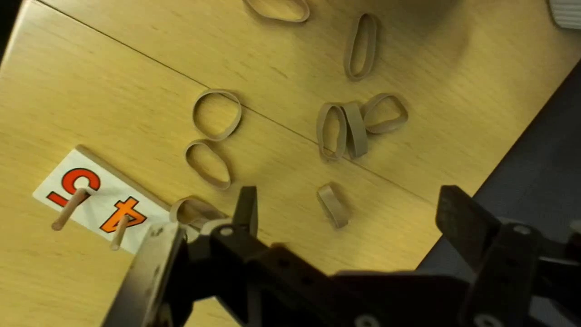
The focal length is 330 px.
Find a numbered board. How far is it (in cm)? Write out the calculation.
Location: (118, 199)
Opposite edges: (87, 227), (123, 174)
Span in the image = √((123 - 87)² + (227 - 174)²) = 64 px
Physical span ≈ 5.5 cm
Distance from the camera = focal length · physical span / span in the image = 330 · 5.5 / 64 = 28.4 cm
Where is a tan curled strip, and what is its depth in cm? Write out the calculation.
Location: (219, 136)
Opposite edges: (200, 131), (233, 93)
Span in the image = √((233 - 200)² + (131 - 93)²) = 50 px
Physical span ≈ 4.3 cm
Distance from the camera = focal length · physical span / span in the image = 330 · 4.3 / 50 = 28.4 cm
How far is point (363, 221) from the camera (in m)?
0.364
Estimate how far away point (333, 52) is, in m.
0.284
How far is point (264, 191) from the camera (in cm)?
32.1
